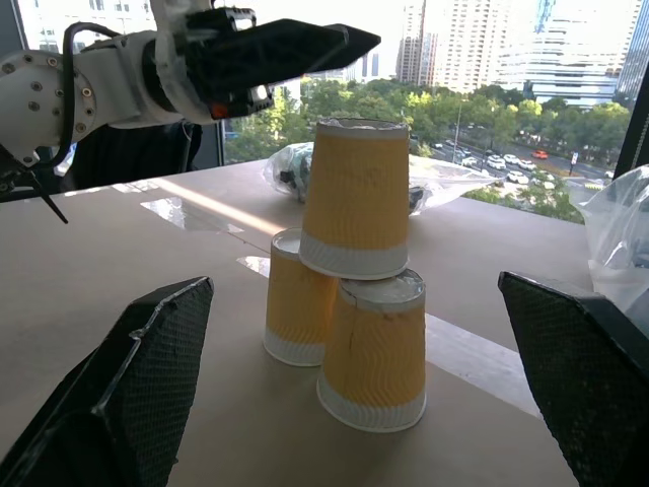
1. State how much farther from the camera the point at (92, 64) is than the point at (170, 431). Use a full sentence.
The camera's distance to the point at (92, 64) is greater than its distance to the point at (170, 431) by 0.190 m.
2. For this image, determine the depth of the point at (399, 257). Use a full sentence.
The depth at the point at (399, 257) is 0.233 m.
3. Based on this photo, what's the distance between the point at (92, 64) and the point at (184, 141)? Use a full sentence.
distance from the point at (92, 64) to the point at (184, 141) is roughly 0.738 m
4. How much distance separates the camera from the point at (403, 152)? Use a full sentence.
The distance between the lens and the point at (403, 152) is 0.219 m.
